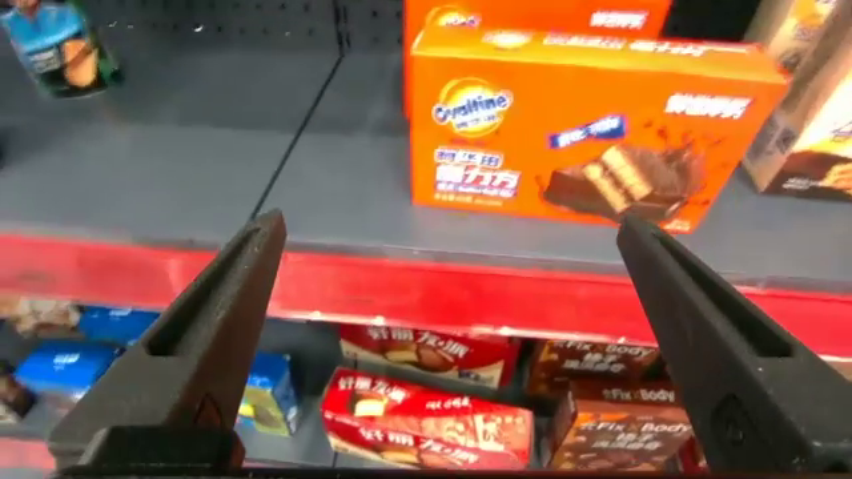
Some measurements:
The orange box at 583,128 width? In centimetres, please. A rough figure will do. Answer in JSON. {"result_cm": 11}
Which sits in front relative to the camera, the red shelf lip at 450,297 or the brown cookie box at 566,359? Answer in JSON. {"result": "red shelf lip"}
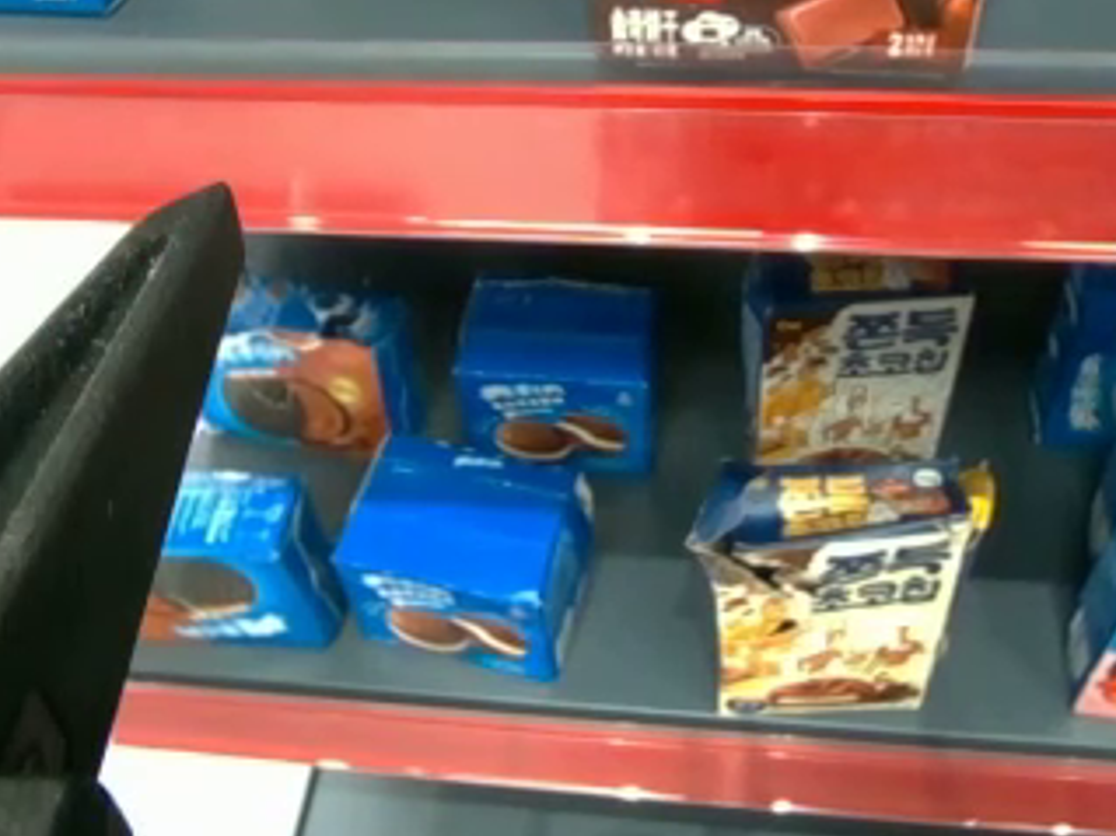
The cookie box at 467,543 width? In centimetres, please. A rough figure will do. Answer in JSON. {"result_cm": 12}
